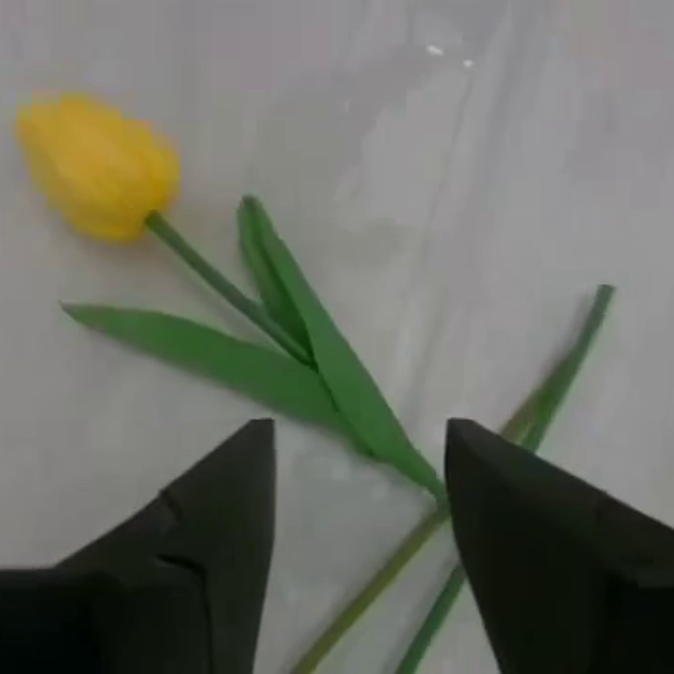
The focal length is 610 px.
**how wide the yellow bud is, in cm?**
3.3 centimeters

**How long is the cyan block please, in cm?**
I don't see a cyan block.

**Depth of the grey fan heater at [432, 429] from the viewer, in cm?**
No grey fan heater in view, so I can't say.

